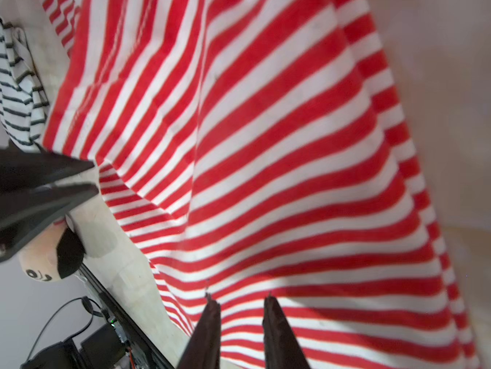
> Find the offset of the striped cloth seen at (258, 214) from the fingertip point, expressed in the gripper frame. In mm, please. Count right and up and forward as positive.
[8, 30, 17]
